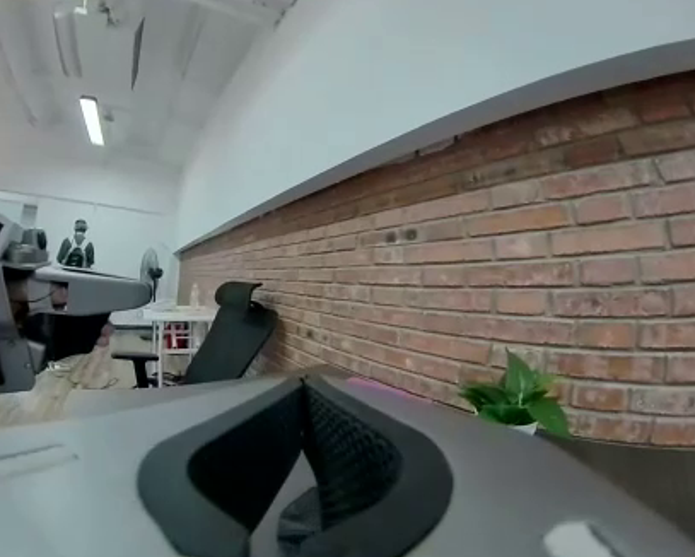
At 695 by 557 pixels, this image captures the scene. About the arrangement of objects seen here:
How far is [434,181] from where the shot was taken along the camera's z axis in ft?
2.13

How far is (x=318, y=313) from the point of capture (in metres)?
0.98

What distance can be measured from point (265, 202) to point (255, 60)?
1294 mm

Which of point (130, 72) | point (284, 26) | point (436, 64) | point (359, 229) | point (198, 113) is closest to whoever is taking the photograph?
point (436, 64)

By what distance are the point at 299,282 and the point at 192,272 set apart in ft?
8.06

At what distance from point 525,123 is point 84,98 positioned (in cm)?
373.1

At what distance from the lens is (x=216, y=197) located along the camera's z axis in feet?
5.75

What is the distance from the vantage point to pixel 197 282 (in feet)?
8.43

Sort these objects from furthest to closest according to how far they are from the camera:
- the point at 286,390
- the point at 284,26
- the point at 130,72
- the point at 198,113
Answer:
the point at 198,113, the point at 130,72, the point at 284,26, the point at 286,390

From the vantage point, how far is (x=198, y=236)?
2.10 metres

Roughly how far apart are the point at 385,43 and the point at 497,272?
2.265 ft

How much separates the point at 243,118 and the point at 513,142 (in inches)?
63.98

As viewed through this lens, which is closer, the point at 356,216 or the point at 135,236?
the point at 356,216

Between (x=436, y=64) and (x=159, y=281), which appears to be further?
(x=159, y=281)

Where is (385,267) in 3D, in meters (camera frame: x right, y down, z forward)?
(0.112, -0.032, 0.768)

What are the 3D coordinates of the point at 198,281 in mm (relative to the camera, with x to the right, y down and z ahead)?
(-1606, 56, 2498)

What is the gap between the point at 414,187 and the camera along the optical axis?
695 millimetres

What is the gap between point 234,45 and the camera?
1544 mm

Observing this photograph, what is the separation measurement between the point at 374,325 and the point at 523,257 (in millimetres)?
444

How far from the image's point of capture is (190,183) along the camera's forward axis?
110.32 inches

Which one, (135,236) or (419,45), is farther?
(135,236)

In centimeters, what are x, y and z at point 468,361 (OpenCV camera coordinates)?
(28.3, 19.4, 57.9)

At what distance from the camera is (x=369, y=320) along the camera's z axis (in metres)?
0.80
